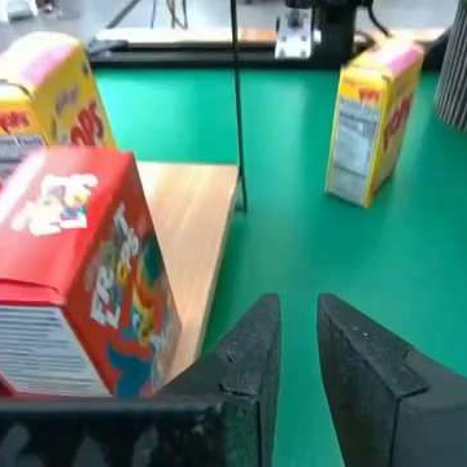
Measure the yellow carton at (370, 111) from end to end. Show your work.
Real size ~ 13.7 cm
Edges: (347, 201), (389, 40)
Size in the image = sqrt((389 - 347)**2 + (201 - 40)**2) = 166 px
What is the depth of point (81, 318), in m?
0.124
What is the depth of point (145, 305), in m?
0.180
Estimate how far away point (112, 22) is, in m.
3.281
